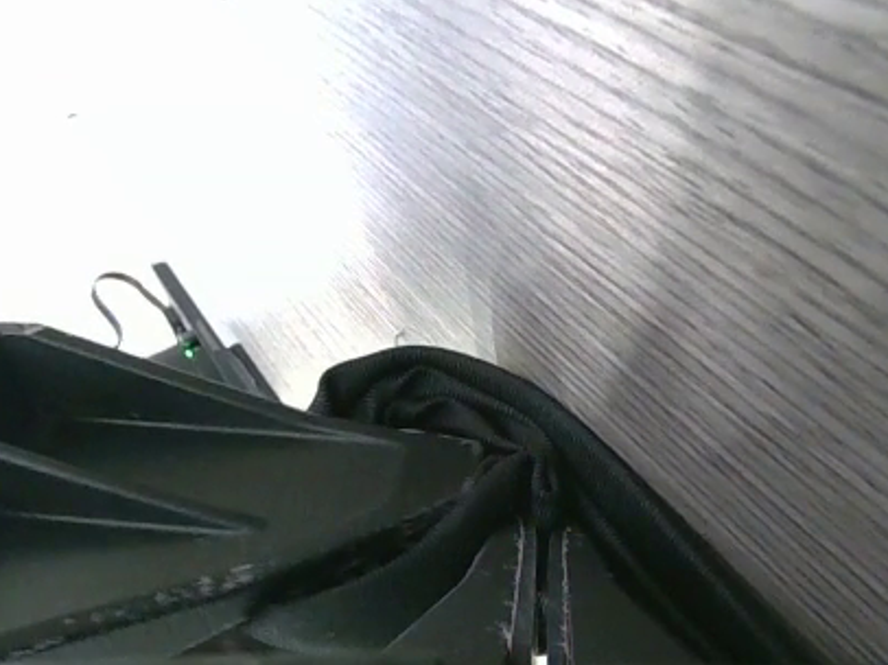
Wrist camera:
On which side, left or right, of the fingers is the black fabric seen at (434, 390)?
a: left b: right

a: left

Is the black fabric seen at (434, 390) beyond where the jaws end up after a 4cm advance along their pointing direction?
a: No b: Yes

a: No

